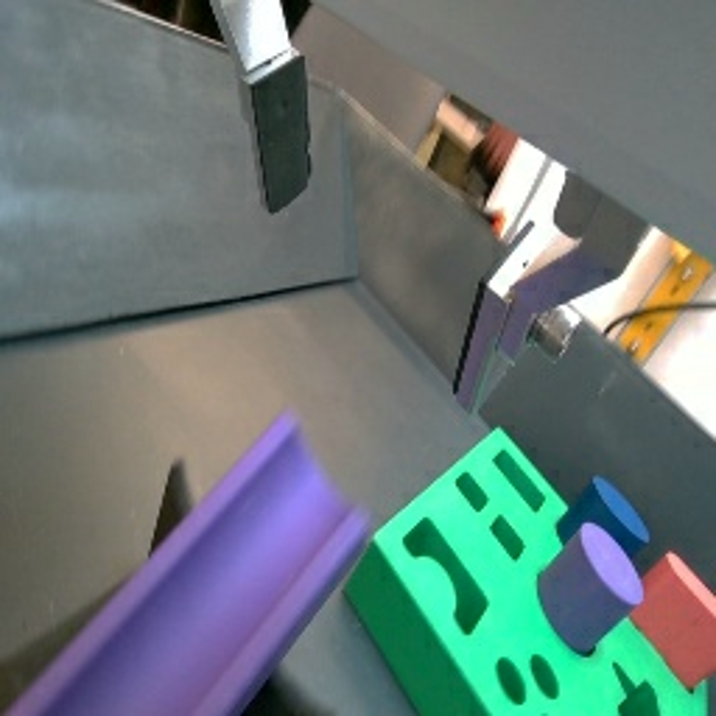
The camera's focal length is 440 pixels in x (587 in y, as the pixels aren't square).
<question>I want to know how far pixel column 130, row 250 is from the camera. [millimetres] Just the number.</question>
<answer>378</answer>
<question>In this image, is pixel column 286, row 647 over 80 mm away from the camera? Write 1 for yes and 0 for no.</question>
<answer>1</answer>
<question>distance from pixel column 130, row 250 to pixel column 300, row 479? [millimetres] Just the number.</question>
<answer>261</answer>
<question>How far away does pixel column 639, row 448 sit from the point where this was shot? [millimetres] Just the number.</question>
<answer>482</answer>
